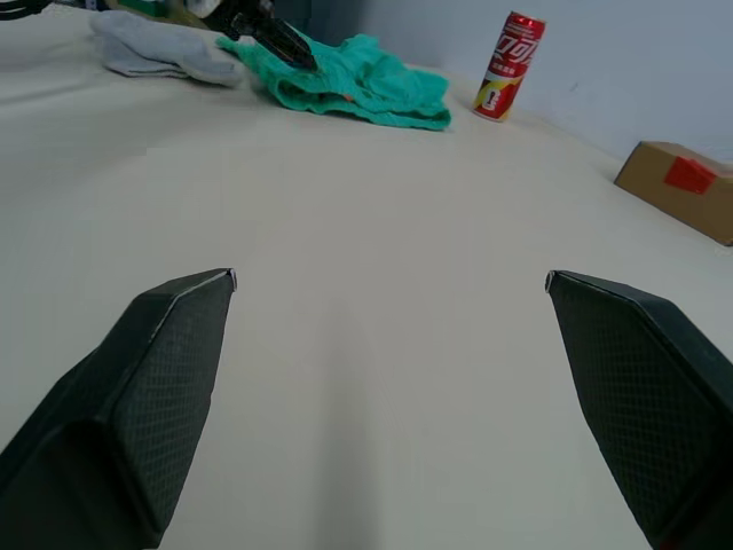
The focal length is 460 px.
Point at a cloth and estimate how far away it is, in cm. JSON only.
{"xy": [139, 46], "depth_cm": 47.3}
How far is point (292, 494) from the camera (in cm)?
13.5
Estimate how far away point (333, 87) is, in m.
0.461
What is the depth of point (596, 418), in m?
0.080
